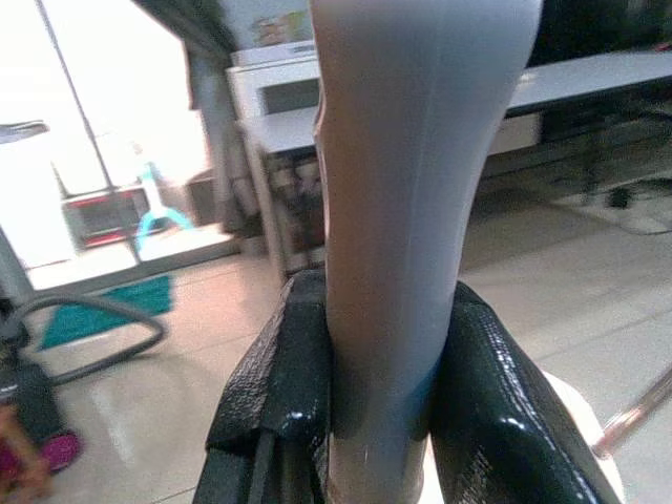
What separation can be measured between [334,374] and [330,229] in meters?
0.025

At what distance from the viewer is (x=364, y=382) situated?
0.067 metres

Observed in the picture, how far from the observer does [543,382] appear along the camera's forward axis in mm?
62

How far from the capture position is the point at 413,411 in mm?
70

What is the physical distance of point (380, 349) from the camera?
6.3 cm

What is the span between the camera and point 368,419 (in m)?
0.071

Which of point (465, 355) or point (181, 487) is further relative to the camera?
point (181, 487)

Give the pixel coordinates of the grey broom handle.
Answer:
(404, 210)

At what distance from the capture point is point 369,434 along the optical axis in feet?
0.241

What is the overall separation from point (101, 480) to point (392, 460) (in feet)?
3.722

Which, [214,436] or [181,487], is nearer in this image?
[214,436]

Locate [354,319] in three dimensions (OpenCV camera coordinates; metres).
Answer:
(0.002, 0.010, 0.062)

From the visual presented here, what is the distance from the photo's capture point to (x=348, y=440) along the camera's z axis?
0.077m

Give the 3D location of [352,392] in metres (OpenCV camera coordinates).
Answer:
(0.002, 0.023, 0.069)

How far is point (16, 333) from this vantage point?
3.154 ft

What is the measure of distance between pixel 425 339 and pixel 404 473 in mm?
34

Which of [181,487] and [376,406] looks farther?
[181,487]
